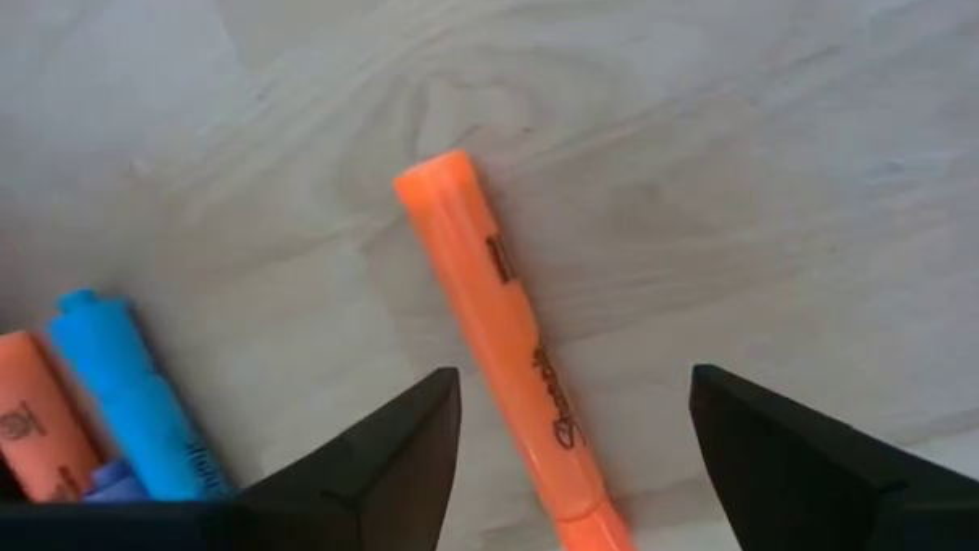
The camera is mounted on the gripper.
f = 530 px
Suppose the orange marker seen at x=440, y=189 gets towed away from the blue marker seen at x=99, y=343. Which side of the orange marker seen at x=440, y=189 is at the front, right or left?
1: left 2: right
2
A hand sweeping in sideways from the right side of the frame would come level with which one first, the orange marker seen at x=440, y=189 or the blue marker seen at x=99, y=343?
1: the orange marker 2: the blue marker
1
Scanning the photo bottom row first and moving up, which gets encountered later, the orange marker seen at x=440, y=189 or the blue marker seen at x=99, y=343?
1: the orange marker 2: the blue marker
1
